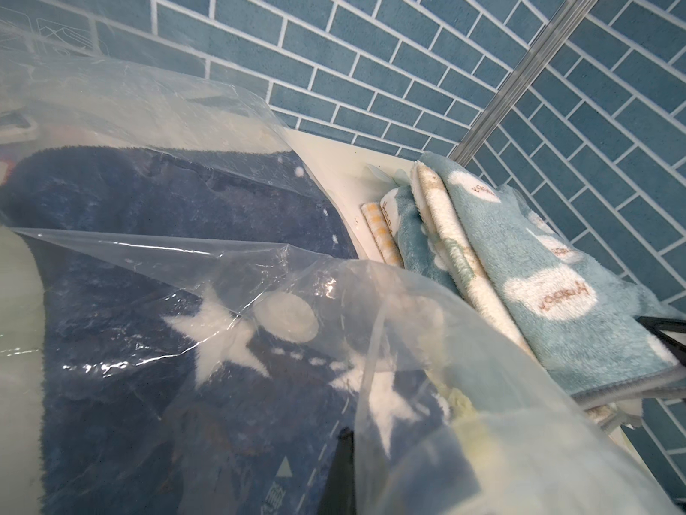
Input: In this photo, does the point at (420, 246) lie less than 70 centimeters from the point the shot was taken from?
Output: Yep
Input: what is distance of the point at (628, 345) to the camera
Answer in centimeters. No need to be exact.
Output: 22 centimeters
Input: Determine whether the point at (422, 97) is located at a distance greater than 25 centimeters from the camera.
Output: Yep
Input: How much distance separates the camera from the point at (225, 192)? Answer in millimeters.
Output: 240 millimeters
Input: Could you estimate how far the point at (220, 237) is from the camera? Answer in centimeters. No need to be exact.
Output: 21 centimeters
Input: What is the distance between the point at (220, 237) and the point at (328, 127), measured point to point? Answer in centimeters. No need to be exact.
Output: 41 centimeters
